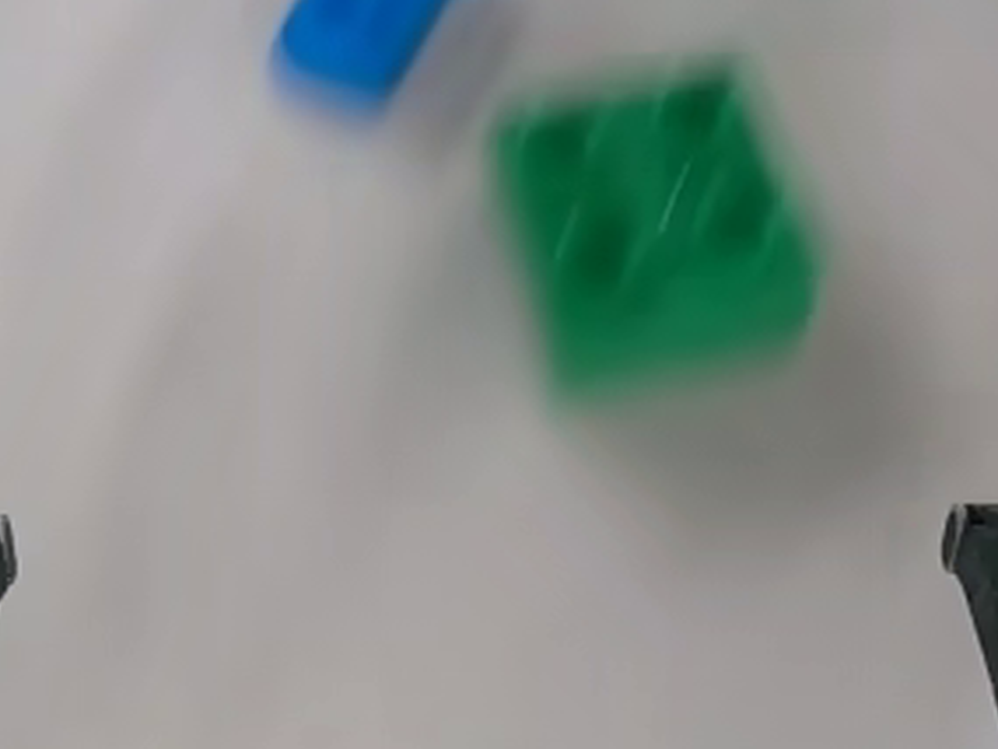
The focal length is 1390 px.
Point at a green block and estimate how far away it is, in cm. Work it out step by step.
Pixel: (663, 236)
Edges: (626, 85), (691, 364)
Size in pixels = √((691 - 626)² + (364 - 85)²) = 286 px
Physical size ≈ 3.4 cm
Distance from the camera = focal length × physical size / size in pixels = 1390 × 3.4 / 286 = 16.5 cm
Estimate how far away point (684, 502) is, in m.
0.165
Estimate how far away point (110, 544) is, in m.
0.169
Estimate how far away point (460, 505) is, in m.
0.168
